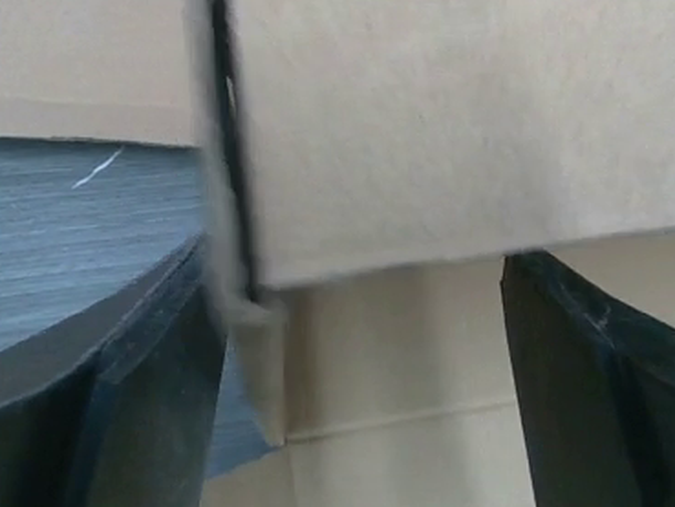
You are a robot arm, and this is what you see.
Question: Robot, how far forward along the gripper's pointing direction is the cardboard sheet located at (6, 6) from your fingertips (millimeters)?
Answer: Still 182 millimeters.

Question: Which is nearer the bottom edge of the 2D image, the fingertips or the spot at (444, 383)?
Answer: The spot at (444, 383) is nearer the bottom of the 2D image than the fingertips.

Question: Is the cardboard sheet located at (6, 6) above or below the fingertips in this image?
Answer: The cardboard sheet located at (6, 6) appears above the fingertips in the image.

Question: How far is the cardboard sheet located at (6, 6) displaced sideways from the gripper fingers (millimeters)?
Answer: Probably 165 millimeters to the left.

